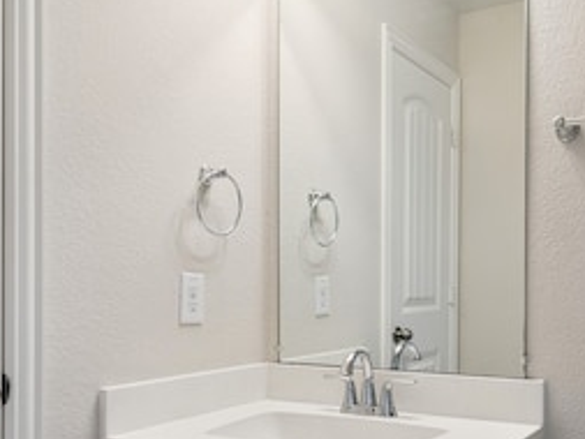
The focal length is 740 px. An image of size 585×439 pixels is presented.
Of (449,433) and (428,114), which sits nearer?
(449,433)

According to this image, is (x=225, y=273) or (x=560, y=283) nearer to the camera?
(x=560, y=283)

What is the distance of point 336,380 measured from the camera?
1890 millimetres

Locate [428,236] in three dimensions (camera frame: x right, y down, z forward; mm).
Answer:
(344, 45, 1802)

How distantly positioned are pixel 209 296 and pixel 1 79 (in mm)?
696

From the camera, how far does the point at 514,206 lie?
1670mm

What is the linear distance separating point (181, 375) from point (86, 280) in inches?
14.0

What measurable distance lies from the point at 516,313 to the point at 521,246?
6.1 inches

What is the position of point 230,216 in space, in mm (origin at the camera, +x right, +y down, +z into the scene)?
(-152, -5, 1926)

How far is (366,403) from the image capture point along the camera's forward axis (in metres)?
1.77

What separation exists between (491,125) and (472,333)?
1.63 ft

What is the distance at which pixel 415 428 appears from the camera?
1.60 metres

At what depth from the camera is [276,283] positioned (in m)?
2.03

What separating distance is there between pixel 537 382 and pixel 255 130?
988 millimetres

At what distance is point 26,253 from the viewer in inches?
56.2

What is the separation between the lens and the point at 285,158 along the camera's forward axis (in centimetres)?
204

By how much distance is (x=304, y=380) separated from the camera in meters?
1.94

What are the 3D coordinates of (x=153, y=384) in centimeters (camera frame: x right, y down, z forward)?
(-30, 37, 167)

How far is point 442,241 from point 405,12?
59cm

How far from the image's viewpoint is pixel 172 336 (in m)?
1.74

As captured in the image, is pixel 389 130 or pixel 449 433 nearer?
pixel 449 433
